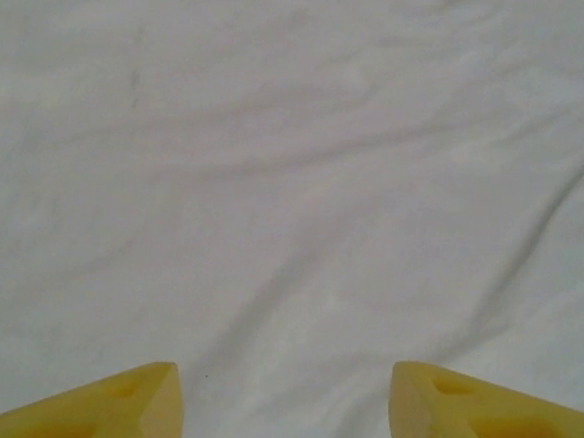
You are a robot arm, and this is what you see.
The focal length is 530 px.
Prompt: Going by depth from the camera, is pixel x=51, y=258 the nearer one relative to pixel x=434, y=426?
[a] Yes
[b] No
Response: b

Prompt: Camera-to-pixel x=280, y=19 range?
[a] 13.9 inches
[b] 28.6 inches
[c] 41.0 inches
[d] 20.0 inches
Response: a

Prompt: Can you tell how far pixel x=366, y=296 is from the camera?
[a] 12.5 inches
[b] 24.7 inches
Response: a

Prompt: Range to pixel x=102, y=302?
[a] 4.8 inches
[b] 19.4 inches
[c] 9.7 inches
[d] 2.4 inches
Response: c

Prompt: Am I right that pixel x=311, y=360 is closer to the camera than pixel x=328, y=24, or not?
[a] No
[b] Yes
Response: b

